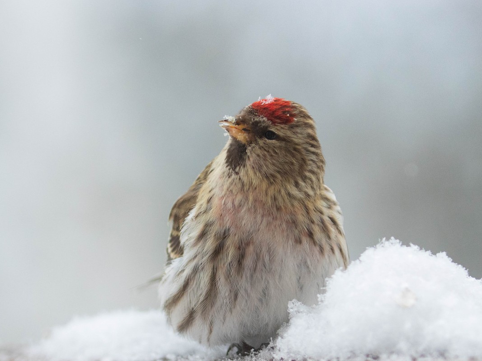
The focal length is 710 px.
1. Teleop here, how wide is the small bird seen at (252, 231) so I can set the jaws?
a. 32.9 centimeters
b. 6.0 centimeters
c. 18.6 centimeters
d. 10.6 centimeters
b
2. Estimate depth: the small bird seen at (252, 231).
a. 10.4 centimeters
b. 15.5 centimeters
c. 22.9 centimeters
c
